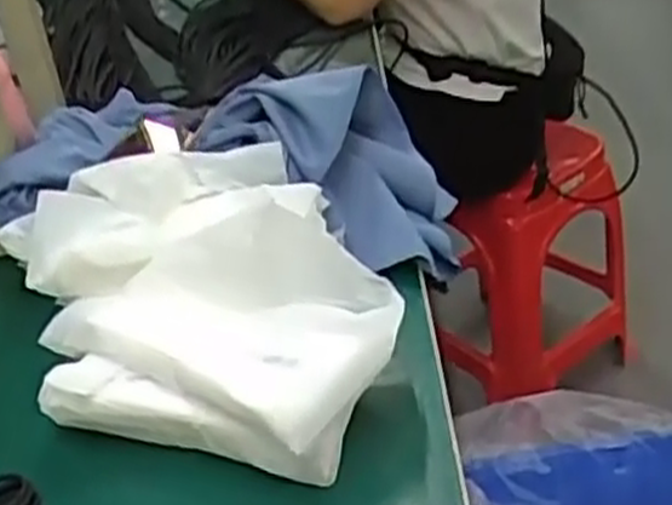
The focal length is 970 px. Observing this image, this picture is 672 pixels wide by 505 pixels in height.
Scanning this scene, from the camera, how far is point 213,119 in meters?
0.737

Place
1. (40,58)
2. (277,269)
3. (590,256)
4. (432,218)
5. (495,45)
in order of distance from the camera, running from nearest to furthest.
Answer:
(277,269) < (432,218) < (40,58) < (495,45) < (590,256)

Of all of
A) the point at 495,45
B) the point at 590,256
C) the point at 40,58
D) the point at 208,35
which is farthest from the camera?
the point at 590,256

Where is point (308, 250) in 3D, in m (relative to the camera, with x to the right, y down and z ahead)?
(-0.017, -0.001, 0.581)

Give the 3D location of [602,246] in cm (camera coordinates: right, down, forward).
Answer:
(45.0, -1.0, 162.6)

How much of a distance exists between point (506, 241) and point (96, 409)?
101.1 centimetres

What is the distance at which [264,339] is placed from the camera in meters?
0.573

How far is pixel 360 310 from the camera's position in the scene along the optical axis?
0.594m

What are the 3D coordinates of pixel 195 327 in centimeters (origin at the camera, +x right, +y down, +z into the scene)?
(-8.3, 4.5, 57.7)

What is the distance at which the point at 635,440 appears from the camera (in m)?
1.233

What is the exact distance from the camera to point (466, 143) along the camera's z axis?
130.1cm

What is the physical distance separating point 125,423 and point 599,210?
111.9 centimetres

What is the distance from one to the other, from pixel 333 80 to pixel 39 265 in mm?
251

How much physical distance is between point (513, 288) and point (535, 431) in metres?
0.370

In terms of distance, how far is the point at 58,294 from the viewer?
67.6 cm

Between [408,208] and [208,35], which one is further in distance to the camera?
[208,35]

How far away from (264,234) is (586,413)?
827 millimetres

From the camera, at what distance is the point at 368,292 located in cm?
60.1

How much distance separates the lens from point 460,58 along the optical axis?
4.266 feet

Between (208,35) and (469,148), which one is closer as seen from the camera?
(208,35)

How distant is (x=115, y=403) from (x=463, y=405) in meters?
1.014

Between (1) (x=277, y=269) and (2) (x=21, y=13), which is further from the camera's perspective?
(2) (x=21, y=13)

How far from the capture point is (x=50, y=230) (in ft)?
2.212
